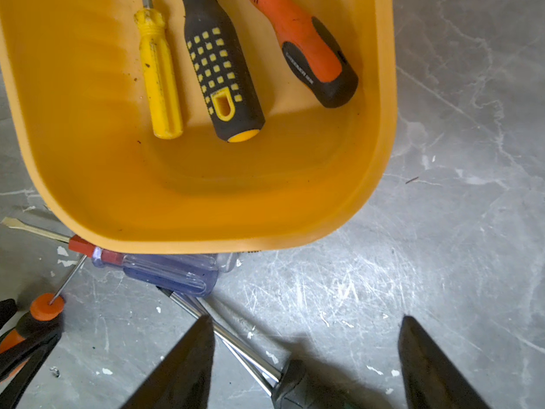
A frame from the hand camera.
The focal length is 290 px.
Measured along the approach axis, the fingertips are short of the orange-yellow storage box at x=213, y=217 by 5.8 cm.
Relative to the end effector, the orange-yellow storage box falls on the left.
